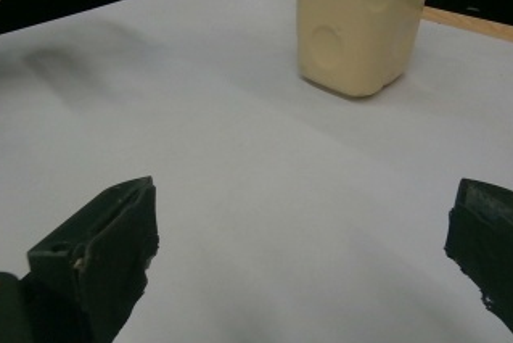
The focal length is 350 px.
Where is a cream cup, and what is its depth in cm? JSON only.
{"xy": [359, 34], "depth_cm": 25.1}
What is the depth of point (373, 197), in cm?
21.8
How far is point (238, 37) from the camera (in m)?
0.400
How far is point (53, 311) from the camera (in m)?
0.063
